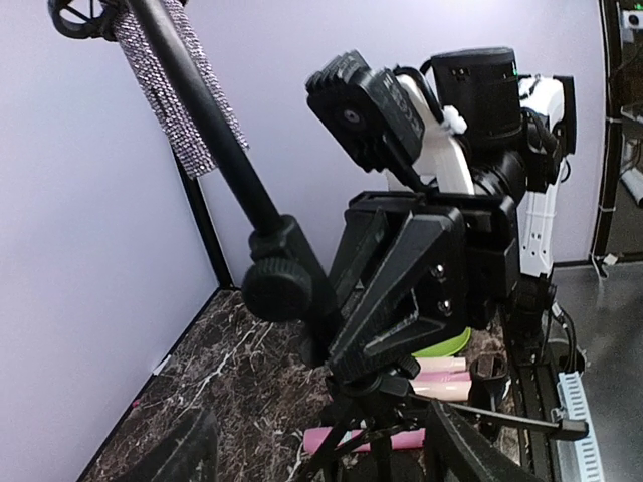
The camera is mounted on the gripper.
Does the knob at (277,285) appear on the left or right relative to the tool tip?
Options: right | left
left

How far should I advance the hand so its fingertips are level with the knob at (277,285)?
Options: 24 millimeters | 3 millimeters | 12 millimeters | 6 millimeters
24 millimeters

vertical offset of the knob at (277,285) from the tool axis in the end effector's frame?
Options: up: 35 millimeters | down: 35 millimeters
up: 35 millimeters

